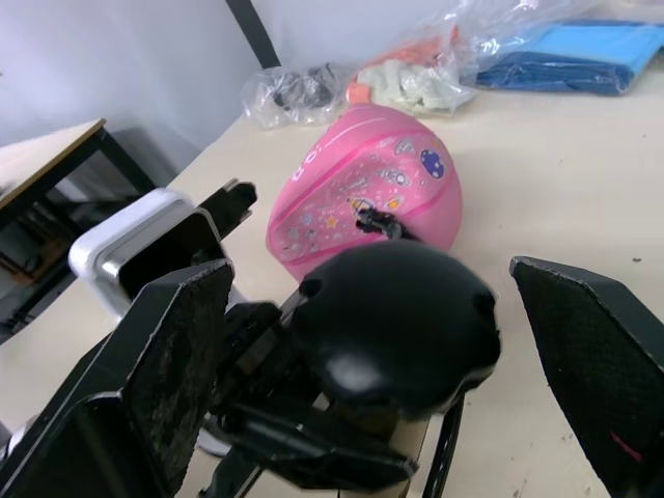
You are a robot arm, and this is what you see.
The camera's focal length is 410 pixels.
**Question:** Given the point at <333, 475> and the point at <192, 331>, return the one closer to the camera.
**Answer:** The point at <192, 331>

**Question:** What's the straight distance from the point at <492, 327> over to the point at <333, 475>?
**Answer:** 6.2 cm

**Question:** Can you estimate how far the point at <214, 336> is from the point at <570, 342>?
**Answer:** 7.2 cm

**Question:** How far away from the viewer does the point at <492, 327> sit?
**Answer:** 8.8 cm

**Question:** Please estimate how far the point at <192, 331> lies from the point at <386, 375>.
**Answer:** 3.8 cm

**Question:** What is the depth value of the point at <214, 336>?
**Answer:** 8.8 cm

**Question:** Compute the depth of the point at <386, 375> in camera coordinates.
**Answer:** 7.9 cm

